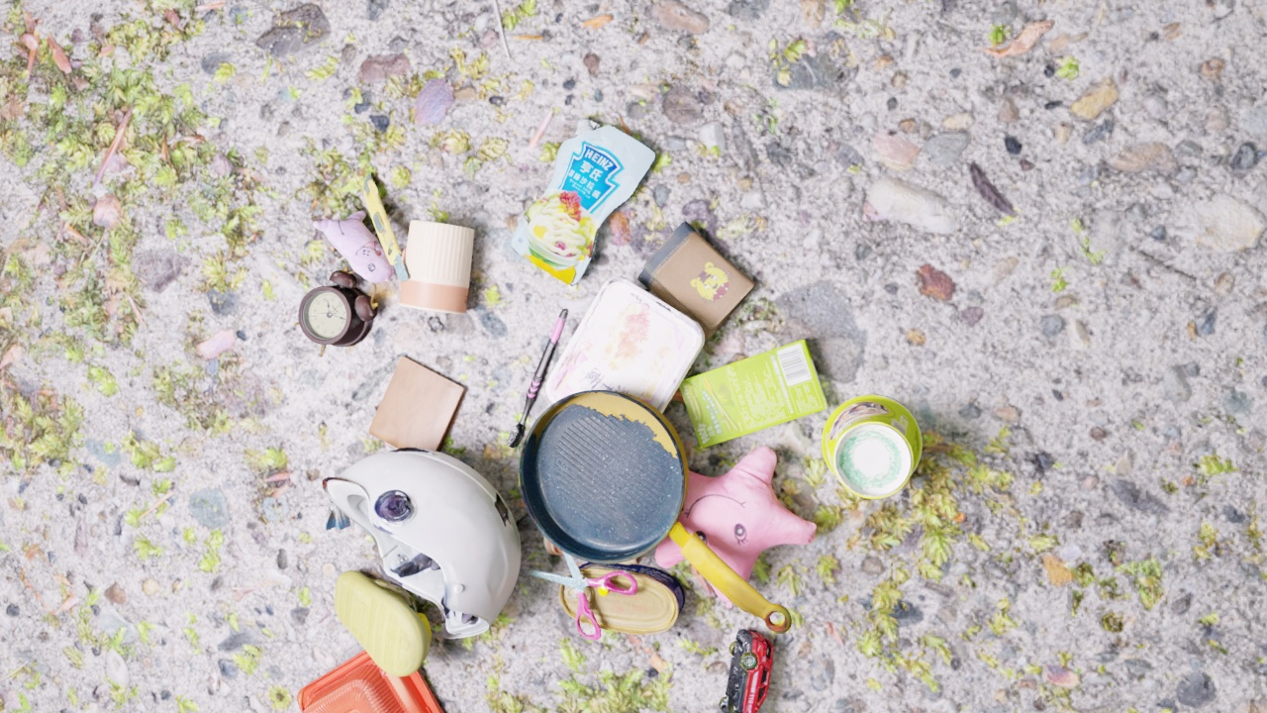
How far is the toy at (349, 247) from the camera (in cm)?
115.0
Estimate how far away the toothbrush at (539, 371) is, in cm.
113.0
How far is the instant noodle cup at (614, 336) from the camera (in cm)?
107.6
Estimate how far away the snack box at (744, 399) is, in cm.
105.7
